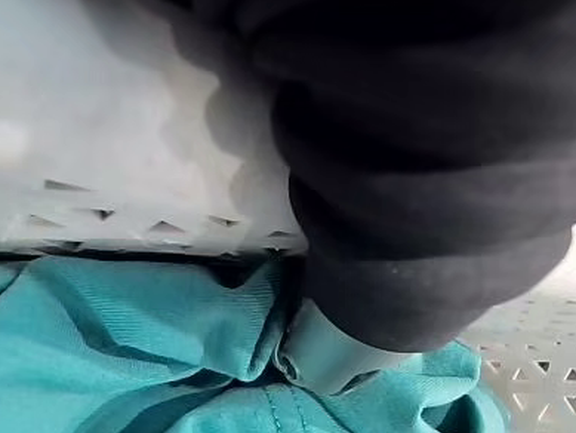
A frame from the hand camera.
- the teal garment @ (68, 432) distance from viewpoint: 89 mm
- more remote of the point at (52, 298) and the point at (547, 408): The point at (547, 408)
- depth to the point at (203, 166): 71 mm
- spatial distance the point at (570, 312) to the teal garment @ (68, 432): 136 mm
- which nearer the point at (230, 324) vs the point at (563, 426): The point at (230, 324)
